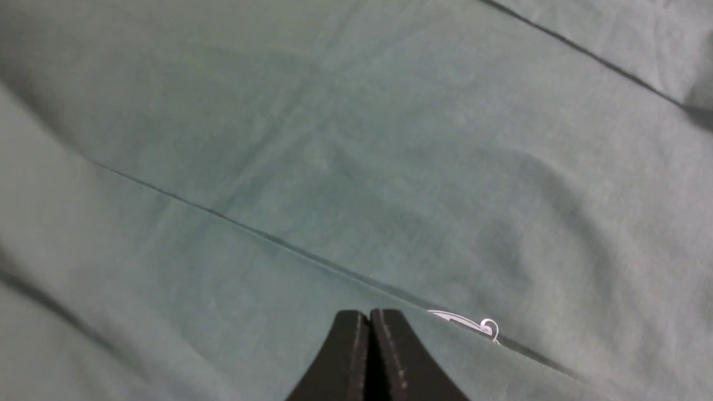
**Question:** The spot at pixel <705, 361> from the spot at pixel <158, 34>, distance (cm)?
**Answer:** That's roughly 35.1 cm.

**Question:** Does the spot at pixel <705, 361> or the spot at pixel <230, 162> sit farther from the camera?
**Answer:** The spot at pixel <230, 162> is further.

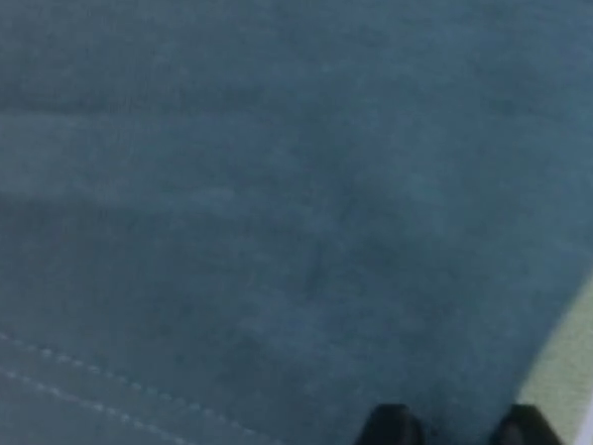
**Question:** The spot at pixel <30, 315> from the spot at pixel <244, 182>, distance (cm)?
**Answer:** That's roughly 3.9 cm.

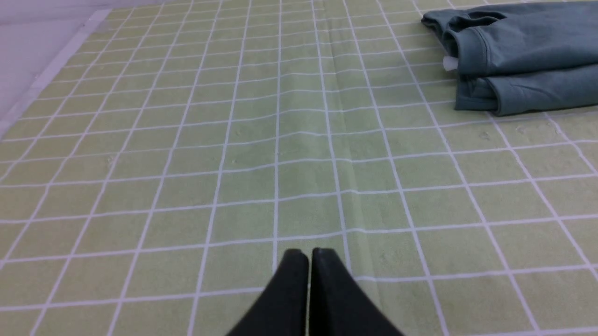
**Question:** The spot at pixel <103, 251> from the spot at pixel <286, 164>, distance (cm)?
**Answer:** That's roughly 15.2 cm.

